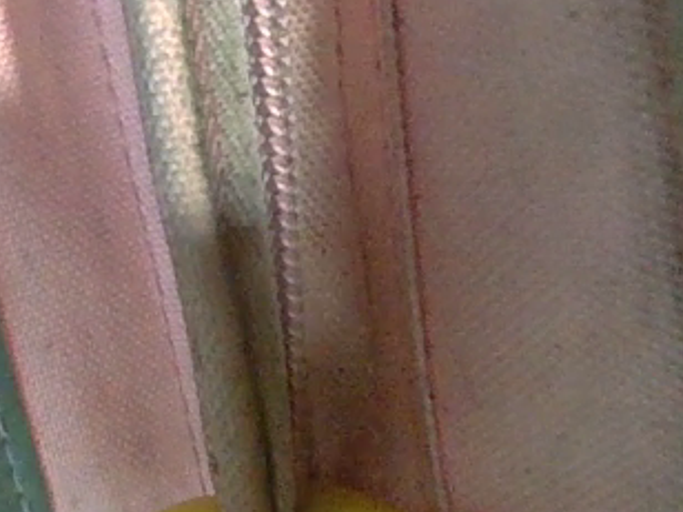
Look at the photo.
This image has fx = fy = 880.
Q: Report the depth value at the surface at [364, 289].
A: It's roughly 78 millimeters from the lens.
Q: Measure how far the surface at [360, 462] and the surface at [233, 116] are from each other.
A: My estimate is 36 millimeters.
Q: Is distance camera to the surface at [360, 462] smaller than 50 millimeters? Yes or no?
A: no
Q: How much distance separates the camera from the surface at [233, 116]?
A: Looks like 68 millimeters.
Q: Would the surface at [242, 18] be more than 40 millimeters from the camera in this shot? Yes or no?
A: yes
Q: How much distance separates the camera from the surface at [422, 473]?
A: Approximately 85 millimeters.
